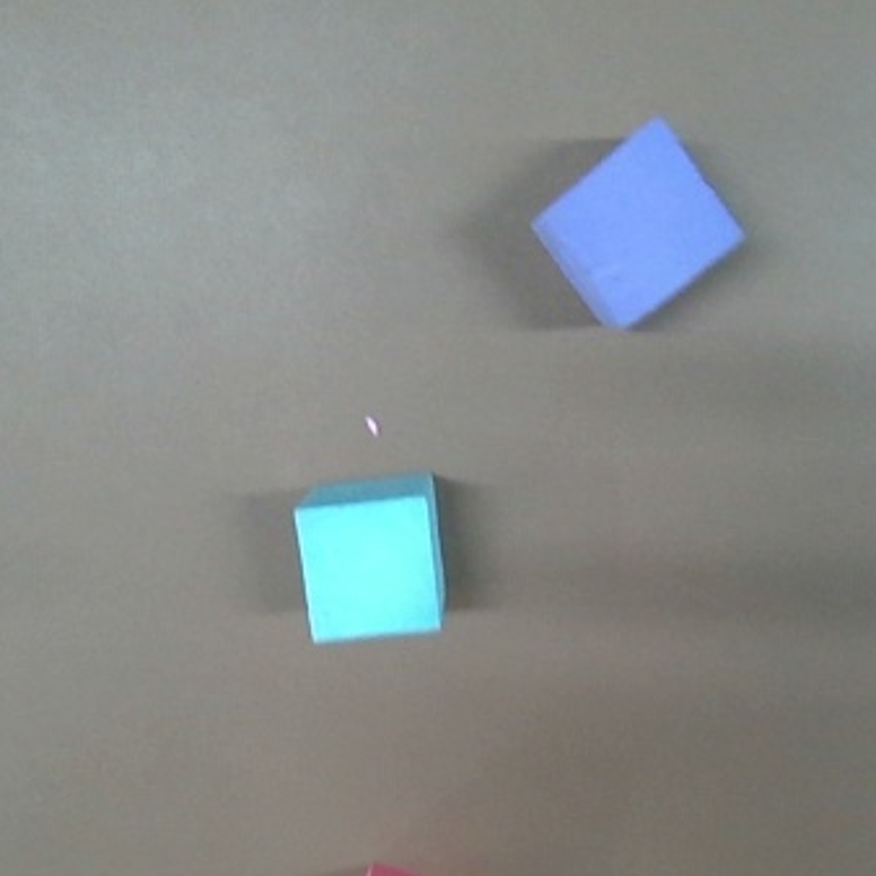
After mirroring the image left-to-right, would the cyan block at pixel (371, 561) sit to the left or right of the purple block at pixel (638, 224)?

right

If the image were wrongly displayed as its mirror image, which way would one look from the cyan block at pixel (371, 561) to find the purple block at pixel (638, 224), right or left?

left

